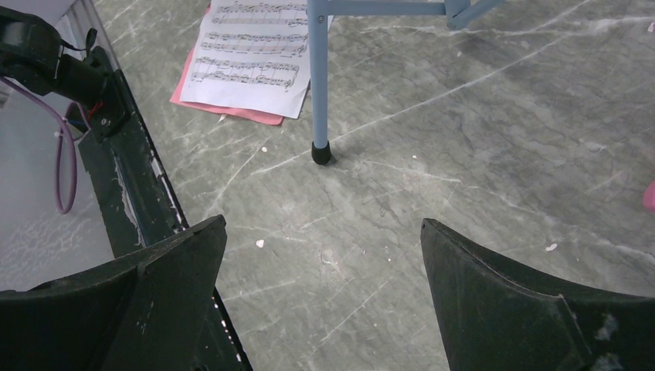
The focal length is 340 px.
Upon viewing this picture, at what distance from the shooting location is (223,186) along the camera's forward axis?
399mm

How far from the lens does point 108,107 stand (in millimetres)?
529

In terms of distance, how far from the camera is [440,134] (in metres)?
0.30

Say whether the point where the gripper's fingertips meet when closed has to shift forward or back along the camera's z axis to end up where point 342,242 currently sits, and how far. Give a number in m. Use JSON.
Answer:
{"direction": "forward", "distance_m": 0.170}

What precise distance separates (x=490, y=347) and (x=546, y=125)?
248 mm

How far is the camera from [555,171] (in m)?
0.26

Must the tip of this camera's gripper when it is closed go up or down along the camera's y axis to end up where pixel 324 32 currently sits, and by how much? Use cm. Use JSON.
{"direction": "up", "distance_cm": 11.9}

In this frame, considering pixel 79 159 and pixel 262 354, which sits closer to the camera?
pixel 262 354

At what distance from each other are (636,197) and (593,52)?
0.12m

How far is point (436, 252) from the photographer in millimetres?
125

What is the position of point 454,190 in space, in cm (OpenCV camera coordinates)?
(10.4, 0.6, 28.8)

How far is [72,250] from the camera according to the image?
48.8 centimetres

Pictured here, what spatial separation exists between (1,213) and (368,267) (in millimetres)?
705

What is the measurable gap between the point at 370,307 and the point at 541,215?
0.16 meters

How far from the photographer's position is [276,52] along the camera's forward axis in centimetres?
41.4

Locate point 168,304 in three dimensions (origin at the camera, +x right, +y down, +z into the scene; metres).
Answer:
(-0.049, 0.036, 0.098)

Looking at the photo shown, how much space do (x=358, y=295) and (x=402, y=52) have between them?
0.799 ft

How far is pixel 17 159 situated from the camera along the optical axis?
62.8cm

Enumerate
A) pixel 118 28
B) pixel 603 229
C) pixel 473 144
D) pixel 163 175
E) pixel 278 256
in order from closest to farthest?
pixel 603 229
pixel 473 144
pixel 278 256
pixel 163 175
pixel 118 28

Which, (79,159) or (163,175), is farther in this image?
(79,159)

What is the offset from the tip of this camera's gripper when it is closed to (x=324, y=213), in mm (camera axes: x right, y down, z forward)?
(-4, 11, 185)

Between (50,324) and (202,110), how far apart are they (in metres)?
0.43

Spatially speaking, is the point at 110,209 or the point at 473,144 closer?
the point at 473,144

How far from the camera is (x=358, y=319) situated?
295mm

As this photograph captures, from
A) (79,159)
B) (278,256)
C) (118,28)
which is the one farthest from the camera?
(118,28)

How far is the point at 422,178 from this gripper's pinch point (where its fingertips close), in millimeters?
177

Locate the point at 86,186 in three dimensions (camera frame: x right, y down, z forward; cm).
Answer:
(-38.2, 0.4, 51.2)
